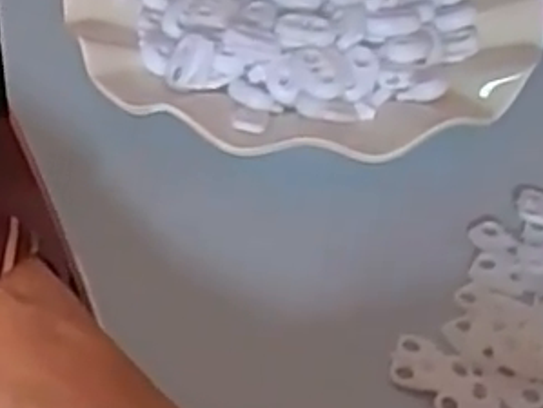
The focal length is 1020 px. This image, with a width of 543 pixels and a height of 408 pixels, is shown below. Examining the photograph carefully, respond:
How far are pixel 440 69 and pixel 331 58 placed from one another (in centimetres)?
4.4

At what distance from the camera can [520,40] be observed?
0.38m

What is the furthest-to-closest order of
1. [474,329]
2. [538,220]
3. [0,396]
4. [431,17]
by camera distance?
[431,17] > [538,220] > [474,329] > [0,396]

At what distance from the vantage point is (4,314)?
0.840ft

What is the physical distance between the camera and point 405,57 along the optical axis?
1.200 ft

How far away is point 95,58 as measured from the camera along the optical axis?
1.176ft

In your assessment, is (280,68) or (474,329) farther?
(280,68)

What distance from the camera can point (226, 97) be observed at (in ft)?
1.18

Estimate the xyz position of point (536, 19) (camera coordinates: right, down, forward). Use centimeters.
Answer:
(9.9, -6.9, 38.2)

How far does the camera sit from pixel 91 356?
0.25m

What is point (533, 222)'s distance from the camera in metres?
0.34

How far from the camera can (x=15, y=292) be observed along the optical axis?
0.850 feet

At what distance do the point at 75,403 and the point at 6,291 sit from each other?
0.127 ft

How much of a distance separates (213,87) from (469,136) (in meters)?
0.09

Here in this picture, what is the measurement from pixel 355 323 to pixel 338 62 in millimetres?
97

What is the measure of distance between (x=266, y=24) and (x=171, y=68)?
0.04 metres

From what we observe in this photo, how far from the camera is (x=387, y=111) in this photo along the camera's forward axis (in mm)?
361

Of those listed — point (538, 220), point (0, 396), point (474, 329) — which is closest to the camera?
point (0, 396)

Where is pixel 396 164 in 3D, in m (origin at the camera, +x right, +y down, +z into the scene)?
(0.041, -0.013, 0.333)

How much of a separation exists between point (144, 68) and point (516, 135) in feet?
0.44

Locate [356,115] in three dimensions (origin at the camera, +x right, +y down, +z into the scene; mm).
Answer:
(30, -31, 356)

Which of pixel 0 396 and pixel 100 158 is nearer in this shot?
pixel 0 396

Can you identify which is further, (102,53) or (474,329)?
(102,53)
